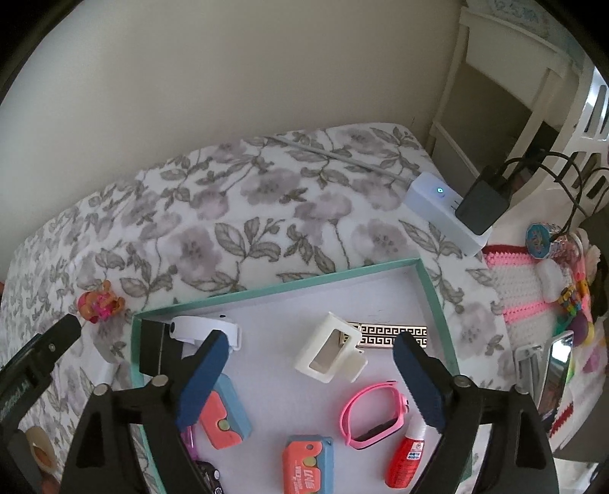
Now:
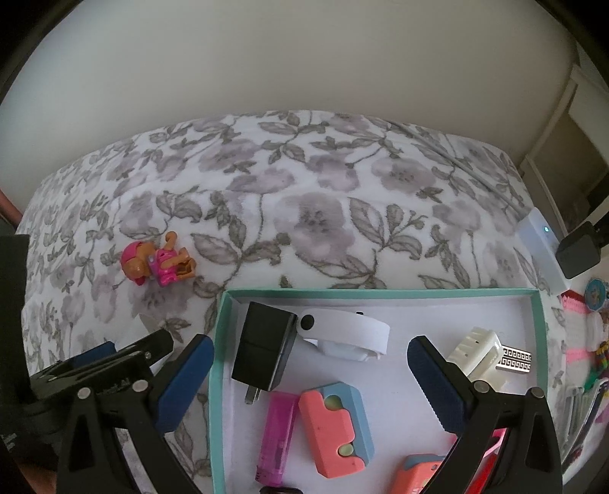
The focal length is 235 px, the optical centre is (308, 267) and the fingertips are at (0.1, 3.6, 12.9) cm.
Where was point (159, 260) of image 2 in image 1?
[98, 302]
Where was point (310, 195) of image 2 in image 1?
[187, 231]
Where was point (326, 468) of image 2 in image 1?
[213, 441]
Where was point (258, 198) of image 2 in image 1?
[154, 243]
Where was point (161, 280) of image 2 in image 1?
[102, 316]
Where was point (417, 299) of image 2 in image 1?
[270, 295]
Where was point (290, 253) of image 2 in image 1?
[177, 279]
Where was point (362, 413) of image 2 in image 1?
[229, 394]
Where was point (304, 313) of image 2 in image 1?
[171, 321]
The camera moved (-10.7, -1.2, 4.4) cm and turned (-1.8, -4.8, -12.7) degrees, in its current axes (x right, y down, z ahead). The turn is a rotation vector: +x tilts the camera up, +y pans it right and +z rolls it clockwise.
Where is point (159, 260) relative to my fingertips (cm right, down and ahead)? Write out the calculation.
Match in image 1: (98, 302)
Lens distortion: too large to triangulate
Depth ~ 16.6 cm
Right of the camera ~ -12.4 cm
Down from the camera ~ -0.6 cm
Offset = (right, down, depth) - fingertips = (-12.4, -0.6, 16.6) - (0.1, 3.6, 12.9) = (-12.5, -4.2, 3.7) cm
If I closed now, would that point be between the fingertips? no
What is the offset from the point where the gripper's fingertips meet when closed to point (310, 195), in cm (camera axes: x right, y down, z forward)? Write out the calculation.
Match in image 1: (187, 231)
Lens distortion: too large to triangulate
Depth ~ 20.8 cm
Right of the camera ~ 0.2 cm
Down from the camera ~ -6.6 cm
Offset = (right, down, depth) - fingertips = (0.2, -6.6, 20.8) - (0.1, 3.6, 12.9) = (0.1, -10.2, 7.9) cm
If I closed now, would that point be between the fingertips? no
